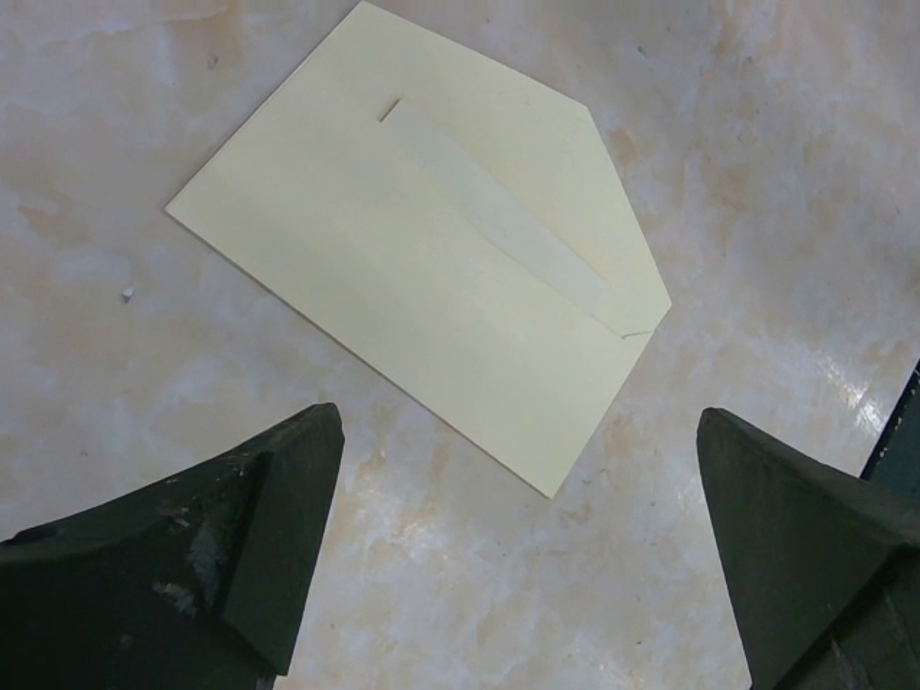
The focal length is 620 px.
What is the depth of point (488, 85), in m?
0.309
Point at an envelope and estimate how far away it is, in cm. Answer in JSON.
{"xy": [408, 194], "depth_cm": 29.0}
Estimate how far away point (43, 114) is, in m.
0.231
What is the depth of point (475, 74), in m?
0.306
